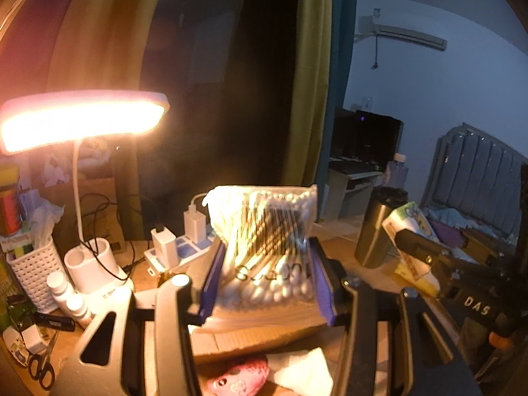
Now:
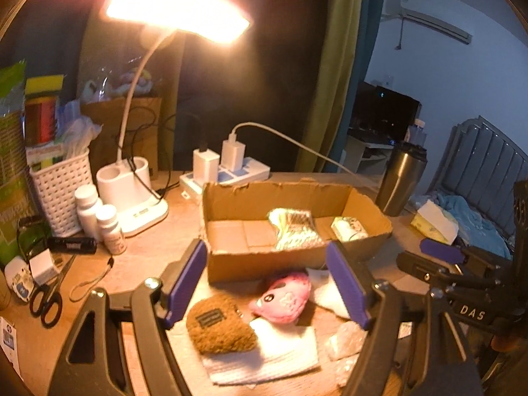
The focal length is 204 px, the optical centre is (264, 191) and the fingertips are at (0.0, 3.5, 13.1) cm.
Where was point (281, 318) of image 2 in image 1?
out of view
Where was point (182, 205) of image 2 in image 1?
[148, 282]
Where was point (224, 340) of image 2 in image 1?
out of view
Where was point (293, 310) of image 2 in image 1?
out of view
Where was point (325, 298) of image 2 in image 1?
[285, 379]
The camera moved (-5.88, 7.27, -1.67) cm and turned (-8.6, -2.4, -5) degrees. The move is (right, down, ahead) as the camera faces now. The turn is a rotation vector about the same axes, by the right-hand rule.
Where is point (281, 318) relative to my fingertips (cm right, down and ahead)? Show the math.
Same point in image 1: out of view, so can't triangulate
Estimated depth ~ 16.6 cm
Right of the camera ~ 1.6 cm
Down from the camera ~ 12.1 cm
Offset = (right, down, depth) - fingertips = (1.6, 12.1, 16.6) - (0.0, 3.5, 13.1) = (1.6, 8.6, 3.5) cm
Between the fingers? no
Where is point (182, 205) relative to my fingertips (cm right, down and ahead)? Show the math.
Same point in image 1: (148, 282)
Lens distortion: too large to triangulate
Estimated depth ~ 33.1 cm
Right of the camera ~ -14.0 cm
Down from the camera ~ 2.4 cm
Offset = (right, down, depth) - fingertips = (-14.0, 2.4, 33.1) - (0.0, 3.5, 13.1) = (-14.0, -1.1, 20.0) cm
Between the fingers? no
